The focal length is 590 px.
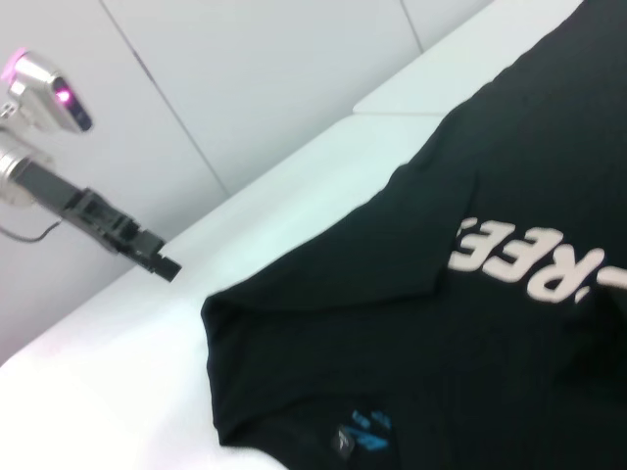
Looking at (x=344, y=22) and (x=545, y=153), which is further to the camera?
(x=344, y=22)

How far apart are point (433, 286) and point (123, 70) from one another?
0.594 metres

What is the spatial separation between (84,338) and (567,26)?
705mm

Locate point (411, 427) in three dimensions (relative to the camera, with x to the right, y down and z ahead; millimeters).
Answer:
(53, 110, 344)

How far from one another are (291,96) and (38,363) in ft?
1.728

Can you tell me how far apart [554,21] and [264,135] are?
1.460ft

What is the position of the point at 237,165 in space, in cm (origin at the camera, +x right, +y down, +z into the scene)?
(-12.9, -11.1, 93.7)

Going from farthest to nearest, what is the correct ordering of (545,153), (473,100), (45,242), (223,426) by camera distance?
1. (45,242)
2. (473,100)
3. (545,153)
4. (223,426)

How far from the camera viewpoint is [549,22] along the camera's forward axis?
817mm

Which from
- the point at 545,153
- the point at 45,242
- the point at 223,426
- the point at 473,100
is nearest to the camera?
the point at 223,426

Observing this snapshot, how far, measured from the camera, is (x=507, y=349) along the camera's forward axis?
0.358 metres

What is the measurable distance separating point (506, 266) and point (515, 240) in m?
0.031

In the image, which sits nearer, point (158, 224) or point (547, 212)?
point (547, 212)

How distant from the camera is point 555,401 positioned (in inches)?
12.25

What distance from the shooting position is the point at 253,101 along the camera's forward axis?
920 millimetres

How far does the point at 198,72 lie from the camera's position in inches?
34.47

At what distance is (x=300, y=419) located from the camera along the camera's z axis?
0.395 m

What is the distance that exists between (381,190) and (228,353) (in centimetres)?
23.4

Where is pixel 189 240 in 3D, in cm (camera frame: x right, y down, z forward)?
(-17.5, 0.6, 80.1)

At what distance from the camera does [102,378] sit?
0.587 m

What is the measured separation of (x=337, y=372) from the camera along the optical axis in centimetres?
41.8

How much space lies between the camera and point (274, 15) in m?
0.897

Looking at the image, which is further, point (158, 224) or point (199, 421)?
point (158, 224)
